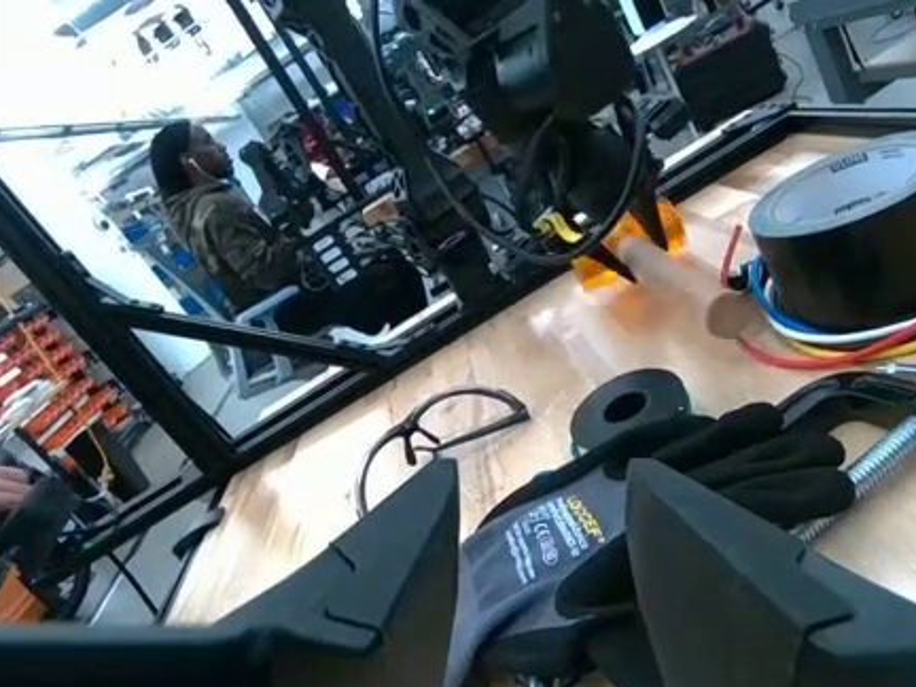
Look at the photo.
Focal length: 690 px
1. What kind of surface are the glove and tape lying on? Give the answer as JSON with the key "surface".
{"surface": "light wooden tabletop"}
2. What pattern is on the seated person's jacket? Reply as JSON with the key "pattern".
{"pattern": "camouflage"}
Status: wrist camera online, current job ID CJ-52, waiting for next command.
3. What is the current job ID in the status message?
CJ-52
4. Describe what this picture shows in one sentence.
A gripper's dark jaws are over a work glove on a table with safety glasses, rolls of tape and coloured wires, while another robot arm works nearby and a person sits in the background.
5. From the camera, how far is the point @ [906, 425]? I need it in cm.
28.7 cm
